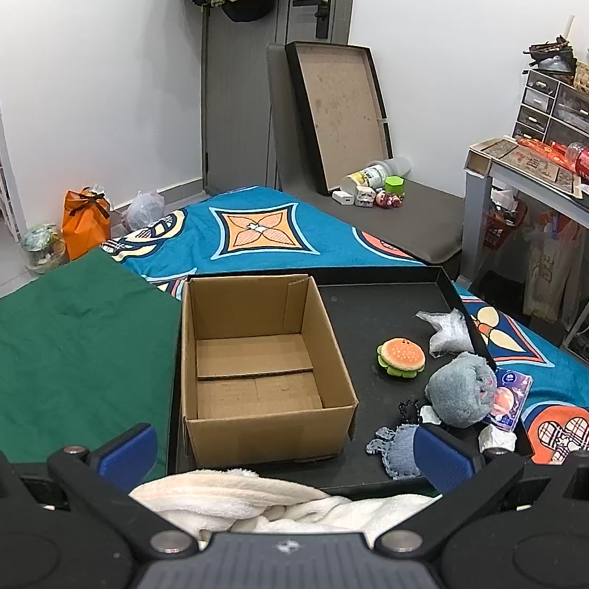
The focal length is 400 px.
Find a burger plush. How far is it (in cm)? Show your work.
Pixel: (402, 357)
Endpoints: (401, 338), (401, 377)
Size in pixels = 377 - 338 = 39 px
Actual size ~ 4.8 cm
Distance = focal length * actual size / size in pixels = 400 * 4.8 / 39 = 49.2 cm
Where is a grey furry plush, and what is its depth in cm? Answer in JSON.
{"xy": [461, 390], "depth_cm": 38.4}
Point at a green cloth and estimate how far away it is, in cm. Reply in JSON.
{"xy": [73, 357], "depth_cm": 47.3}
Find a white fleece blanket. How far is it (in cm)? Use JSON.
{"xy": [205, 503], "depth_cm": 24.4}
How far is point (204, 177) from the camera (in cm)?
177.6
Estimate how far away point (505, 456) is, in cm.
8.4
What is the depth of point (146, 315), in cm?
53.7
